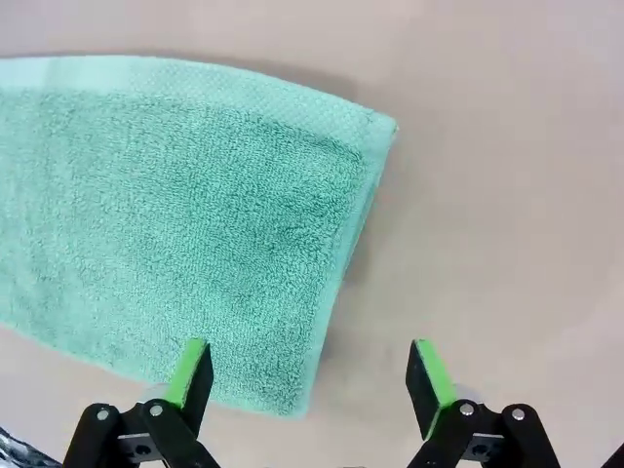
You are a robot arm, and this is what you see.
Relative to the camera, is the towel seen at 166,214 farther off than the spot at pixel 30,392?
no
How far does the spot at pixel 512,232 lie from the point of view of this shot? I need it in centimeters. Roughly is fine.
approximately 16 centimeters
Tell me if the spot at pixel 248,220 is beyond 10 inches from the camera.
no
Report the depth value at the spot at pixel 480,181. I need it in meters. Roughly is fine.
approximately 0.15 meters
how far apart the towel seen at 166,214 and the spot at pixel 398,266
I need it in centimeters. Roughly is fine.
approximately 11 centimeters
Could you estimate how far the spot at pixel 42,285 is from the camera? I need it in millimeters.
approximately 172 millimeters
